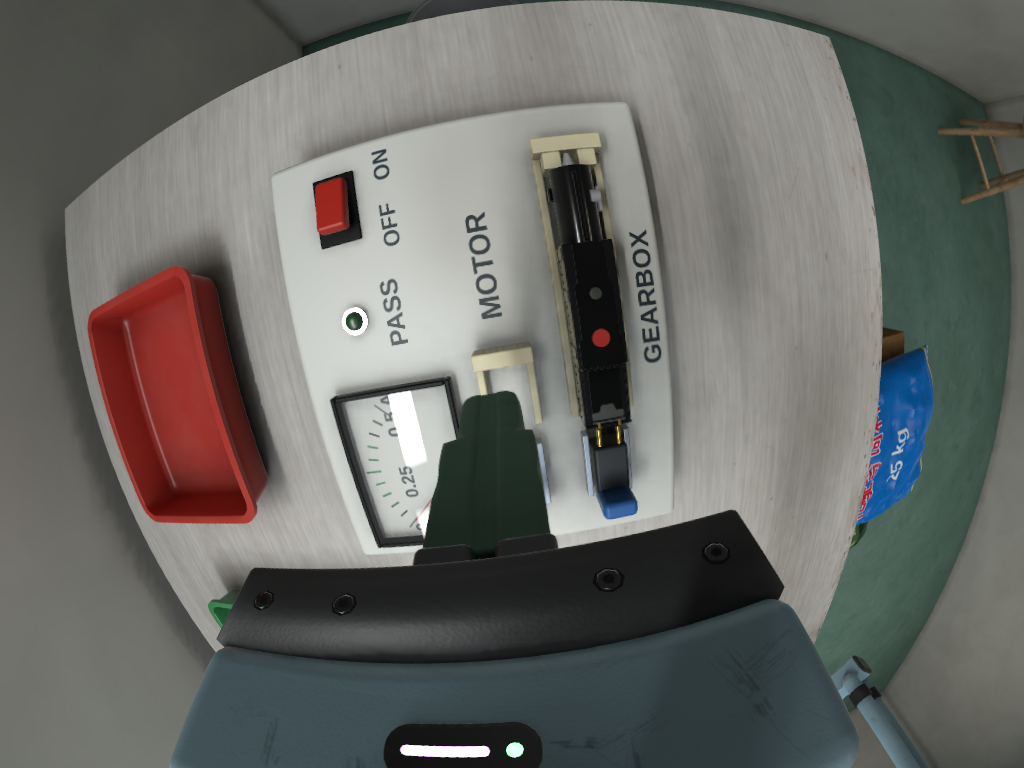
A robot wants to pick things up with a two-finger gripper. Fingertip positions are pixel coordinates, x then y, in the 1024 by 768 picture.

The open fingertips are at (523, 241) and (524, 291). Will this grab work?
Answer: No

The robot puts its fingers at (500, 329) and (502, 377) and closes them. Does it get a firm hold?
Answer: Yes

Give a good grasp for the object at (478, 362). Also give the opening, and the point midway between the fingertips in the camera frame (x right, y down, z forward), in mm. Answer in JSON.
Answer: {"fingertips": [[498, 323], [508, 383]], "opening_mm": 31, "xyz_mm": [-4, -15, 201]}

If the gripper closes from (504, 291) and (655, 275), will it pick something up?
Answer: Yes

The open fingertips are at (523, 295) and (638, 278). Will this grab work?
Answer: Yes

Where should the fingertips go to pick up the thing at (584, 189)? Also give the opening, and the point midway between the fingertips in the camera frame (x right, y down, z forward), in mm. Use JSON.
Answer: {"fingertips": [[530, 286], [630, 272]], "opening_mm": 49, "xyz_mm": [33, -50, 189]}

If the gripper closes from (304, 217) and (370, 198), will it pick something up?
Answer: Yes

